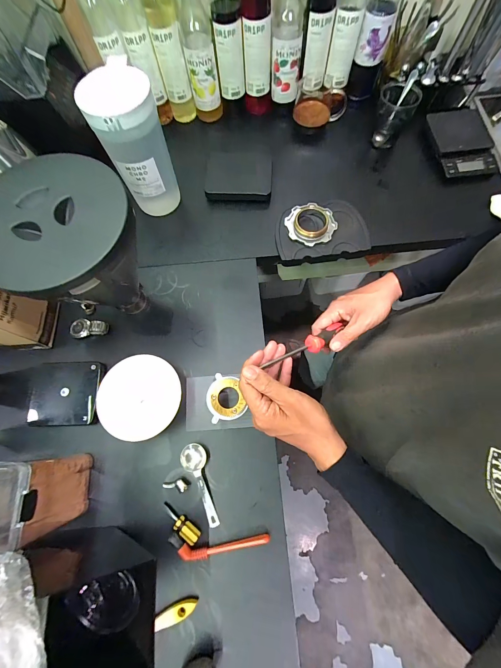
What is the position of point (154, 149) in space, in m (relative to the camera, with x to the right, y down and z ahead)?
(-0.178, -0.343, 0.510)

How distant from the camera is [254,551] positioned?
1.469 ft

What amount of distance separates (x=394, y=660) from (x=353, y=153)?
1848 millimetres

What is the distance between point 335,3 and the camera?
582 mm

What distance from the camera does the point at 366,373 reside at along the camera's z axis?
0.378 metres

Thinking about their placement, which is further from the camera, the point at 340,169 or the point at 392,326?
the point at 340,169

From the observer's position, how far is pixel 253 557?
0.446 m

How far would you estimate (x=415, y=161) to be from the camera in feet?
2.254

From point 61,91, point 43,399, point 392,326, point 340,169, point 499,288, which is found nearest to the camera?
point 499,288

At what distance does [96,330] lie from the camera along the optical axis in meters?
0.551

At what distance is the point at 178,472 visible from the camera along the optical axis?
1.596 ft

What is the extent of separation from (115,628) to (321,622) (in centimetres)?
127.6

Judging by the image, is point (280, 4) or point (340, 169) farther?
point (340, 169)

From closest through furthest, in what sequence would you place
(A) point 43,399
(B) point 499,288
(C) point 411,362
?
(B) point 499,288 < (C) point 411,362 < (A) point 43,399

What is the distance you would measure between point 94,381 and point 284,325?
1094 millimetres

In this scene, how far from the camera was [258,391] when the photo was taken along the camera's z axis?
0.317 m

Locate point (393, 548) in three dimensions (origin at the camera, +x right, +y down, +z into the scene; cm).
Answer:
(15.1, 22.6, 28.9)

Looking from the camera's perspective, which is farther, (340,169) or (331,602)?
(331,602)

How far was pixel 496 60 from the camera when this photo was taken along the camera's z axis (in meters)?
0.741

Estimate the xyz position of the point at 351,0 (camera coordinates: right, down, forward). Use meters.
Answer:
(0.225, -0.744, 0.613)

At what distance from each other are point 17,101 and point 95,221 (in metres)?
0.391

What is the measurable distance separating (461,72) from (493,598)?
1.041 m

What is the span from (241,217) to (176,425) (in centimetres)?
48.1
